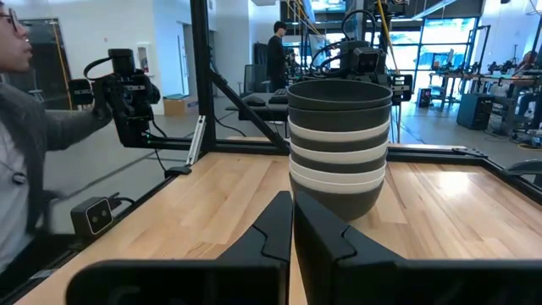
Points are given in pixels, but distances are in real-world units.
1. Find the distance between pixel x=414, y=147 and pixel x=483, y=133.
4670 millimeters
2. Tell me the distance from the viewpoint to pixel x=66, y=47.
4937 millimeters
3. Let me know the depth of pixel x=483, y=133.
4337 millimeters
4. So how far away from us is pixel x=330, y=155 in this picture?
370 millimeters
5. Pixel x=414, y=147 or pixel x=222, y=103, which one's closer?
pixel x=414, y=147
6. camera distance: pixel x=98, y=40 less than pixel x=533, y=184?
no
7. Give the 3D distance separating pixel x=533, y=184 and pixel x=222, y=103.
809 millimeters
